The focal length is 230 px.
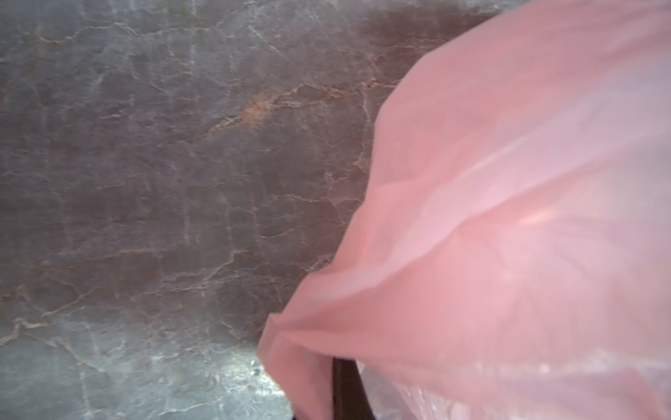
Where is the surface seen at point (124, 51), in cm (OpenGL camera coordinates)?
(-11.2, 7.8, -12.6)

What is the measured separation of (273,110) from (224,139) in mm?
30

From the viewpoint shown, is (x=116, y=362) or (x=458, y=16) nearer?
(x=116, y=362)

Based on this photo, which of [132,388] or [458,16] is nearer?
[132,388]

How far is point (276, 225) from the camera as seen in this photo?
128 millimetres

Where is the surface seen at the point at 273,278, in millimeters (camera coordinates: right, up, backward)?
(-32, -35, -127)

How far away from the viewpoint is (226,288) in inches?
4.92

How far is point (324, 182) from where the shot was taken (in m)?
0.13

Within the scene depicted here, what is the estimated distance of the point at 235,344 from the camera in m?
0.12

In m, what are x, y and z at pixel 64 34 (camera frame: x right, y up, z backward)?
(-0.141, 0.085, -0.123)

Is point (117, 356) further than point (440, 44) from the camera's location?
No

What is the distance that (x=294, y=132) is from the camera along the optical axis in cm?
13.1

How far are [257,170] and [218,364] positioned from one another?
97mm

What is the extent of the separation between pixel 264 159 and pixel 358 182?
0.175ft

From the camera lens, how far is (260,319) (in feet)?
0.41

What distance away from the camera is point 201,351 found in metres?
0.12

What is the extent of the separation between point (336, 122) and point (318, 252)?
6.8 cm

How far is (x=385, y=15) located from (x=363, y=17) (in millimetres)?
13

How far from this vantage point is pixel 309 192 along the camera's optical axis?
0.13 m

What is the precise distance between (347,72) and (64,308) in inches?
7.36

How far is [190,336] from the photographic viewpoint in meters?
0.12
